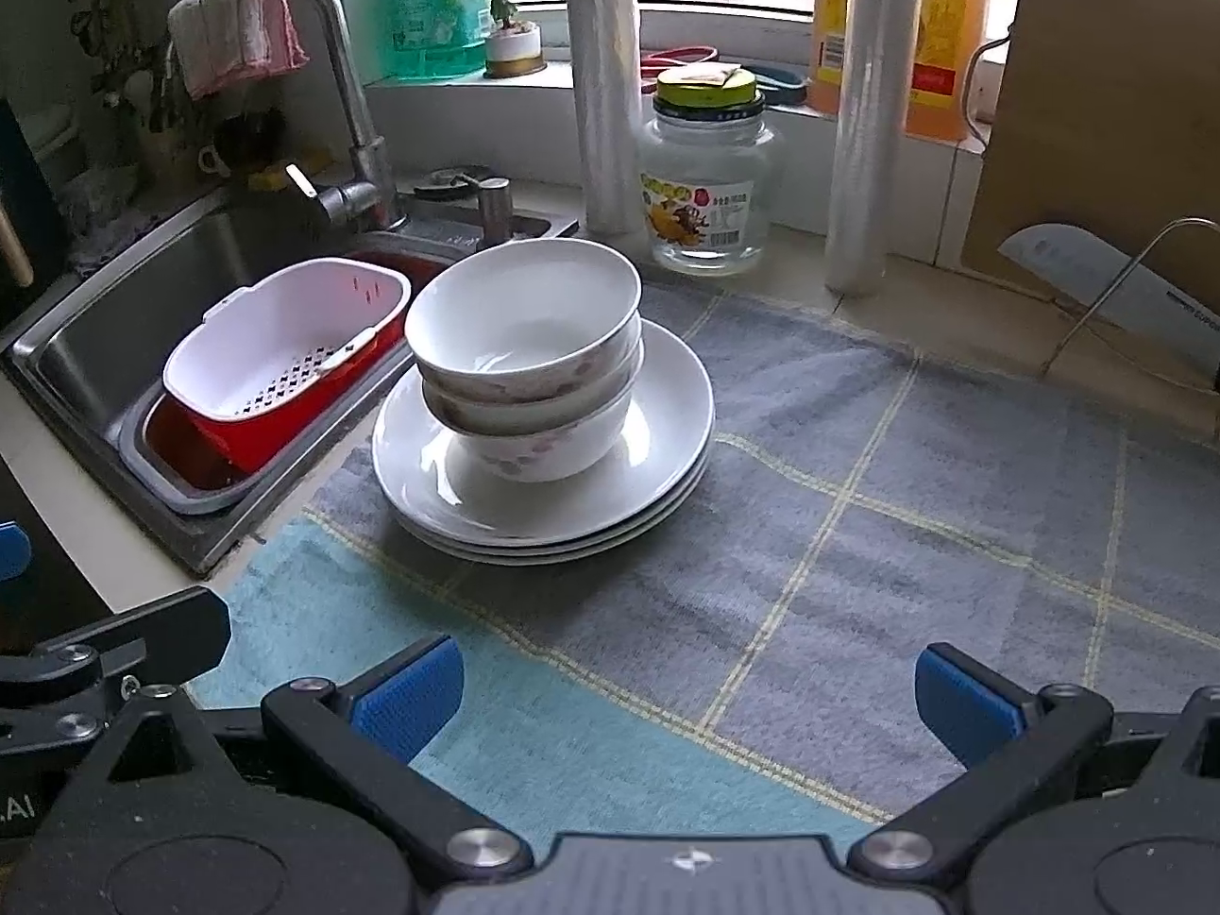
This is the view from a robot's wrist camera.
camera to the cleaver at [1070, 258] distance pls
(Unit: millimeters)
396 mm.
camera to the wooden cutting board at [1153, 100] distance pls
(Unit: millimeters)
330 mm.
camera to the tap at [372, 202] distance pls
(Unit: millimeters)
604 mm.
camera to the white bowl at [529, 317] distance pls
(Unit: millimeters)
350 mm.
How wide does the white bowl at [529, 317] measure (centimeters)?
10.9 cm.
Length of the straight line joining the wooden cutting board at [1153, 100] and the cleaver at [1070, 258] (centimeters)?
13.0 cm.
